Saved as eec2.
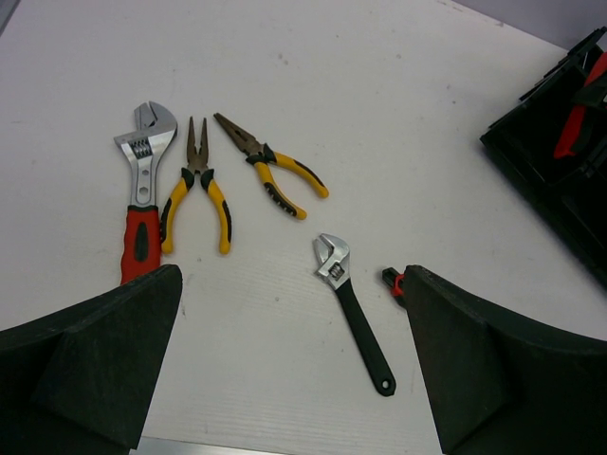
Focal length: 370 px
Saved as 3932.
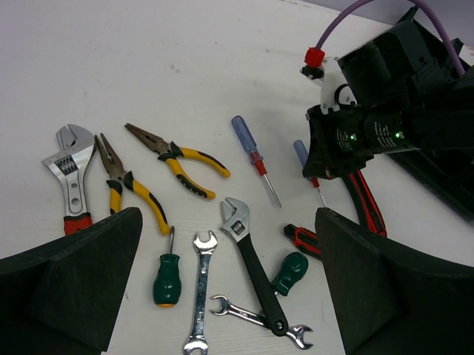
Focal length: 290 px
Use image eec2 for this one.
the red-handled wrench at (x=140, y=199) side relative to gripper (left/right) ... Left.
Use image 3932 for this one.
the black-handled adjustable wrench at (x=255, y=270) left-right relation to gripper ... Right.
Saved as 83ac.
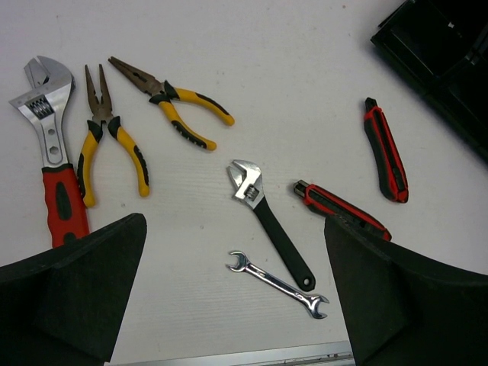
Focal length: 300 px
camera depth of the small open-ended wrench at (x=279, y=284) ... 14.5 inches.
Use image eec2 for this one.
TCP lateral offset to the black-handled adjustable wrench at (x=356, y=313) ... Right by 2.4 inches.
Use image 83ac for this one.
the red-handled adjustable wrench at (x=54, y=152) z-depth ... 12.4 inches.
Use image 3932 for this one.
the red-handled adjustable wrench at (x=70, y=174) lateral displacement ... Left by 8.0 inches.
